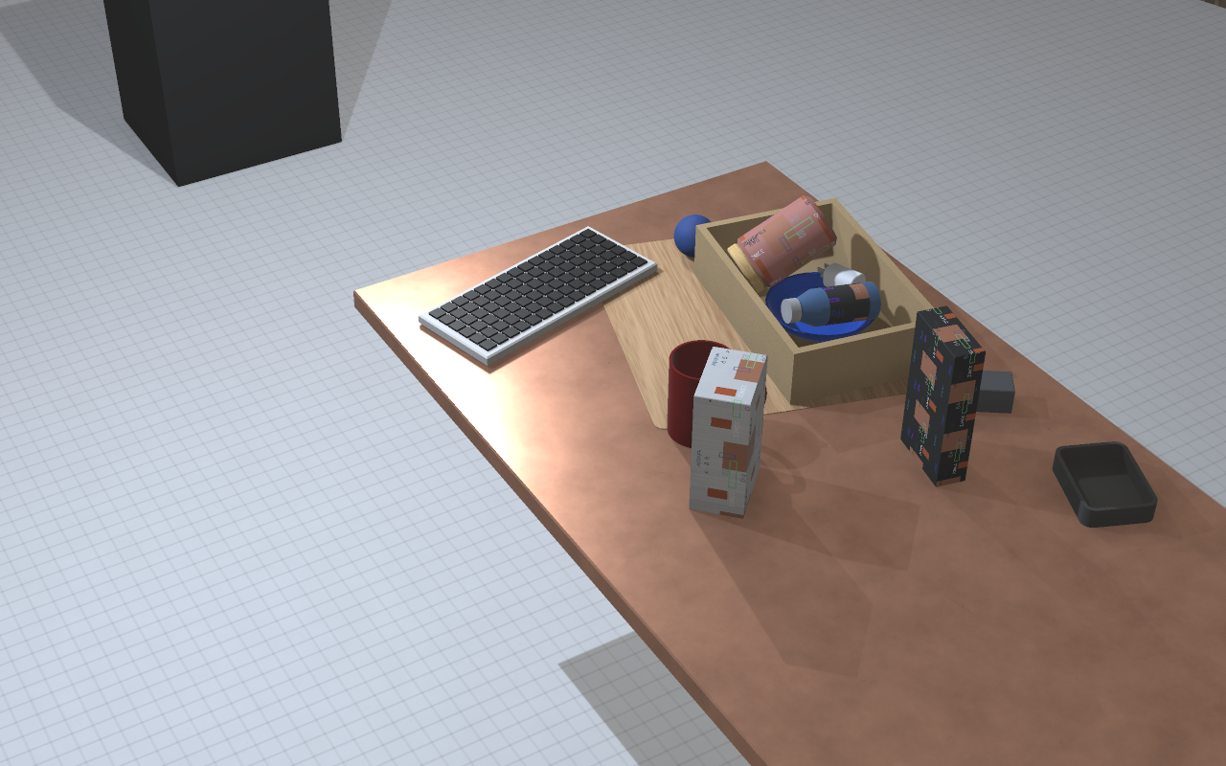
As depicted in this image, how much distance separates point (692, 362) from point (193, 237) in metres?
1.937

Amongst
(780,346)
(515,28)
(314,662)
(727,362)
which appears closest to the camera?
(727,362)

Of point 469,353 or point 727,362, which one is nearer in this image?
point 727,362

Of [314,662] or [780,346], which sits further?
[314,662]

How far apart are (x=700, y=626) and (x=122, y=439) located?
1685 mm

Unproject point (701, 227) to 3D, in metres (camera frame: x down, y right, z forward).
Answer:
(-0.201, 0.114, 2.367)

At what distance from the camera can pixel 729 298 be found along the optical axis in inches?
91.01

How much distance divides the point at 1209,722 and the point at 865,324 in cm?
69.5

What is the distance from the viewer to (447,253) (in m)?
3.760

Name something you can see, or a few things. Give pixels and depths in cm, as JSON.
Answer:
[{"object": "keyboard", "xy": [536, 295], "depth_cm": 234.4}, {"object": "bottle", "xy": [833, 304], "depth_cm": 222.8}]

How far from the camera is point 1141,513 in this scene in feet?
6.626

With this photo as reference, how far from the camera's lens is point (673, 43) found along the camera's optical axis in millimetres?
4520

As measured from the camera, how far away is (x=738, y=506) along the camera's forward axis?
2.020m

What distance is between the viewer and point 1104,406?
132.54 inches

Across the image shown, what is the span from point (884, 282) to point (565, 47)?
2.335 metres

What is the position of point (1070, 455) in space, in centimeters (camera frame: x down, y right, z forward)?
(8.3, 52.4, 210.1)

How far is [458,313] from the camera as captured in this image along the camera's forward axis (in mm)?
2310

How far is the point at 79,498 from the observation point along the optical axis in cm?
314.1
